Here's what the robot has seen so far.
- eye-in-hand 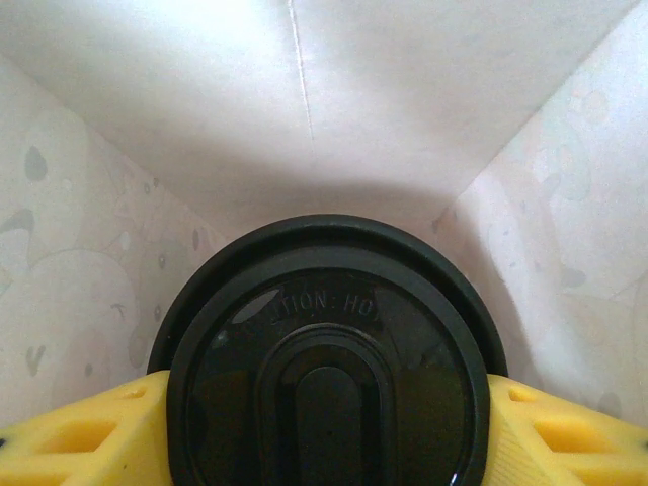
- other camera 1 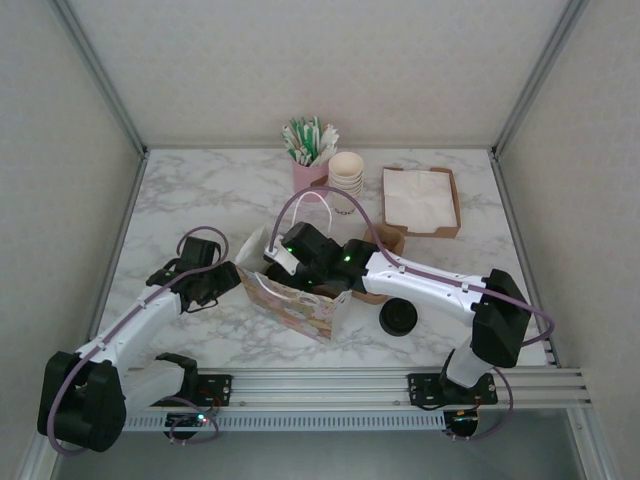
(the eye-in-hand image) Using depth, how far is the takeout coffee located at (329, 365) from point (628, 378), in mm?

55mm

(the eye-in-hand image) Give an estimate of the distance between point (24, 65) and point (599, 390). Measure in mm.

136mm

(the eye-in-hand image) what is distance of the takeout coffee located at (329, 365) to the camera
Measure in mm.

77mm

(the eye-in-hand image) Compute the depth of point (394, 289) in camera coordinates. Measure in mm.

79mm

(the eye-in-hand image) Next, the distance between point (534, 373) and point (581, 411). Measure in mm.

26mm

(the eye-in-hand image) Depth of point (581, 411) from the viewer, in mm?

73mm

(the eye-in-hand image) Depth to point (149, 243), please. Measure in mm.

121mm

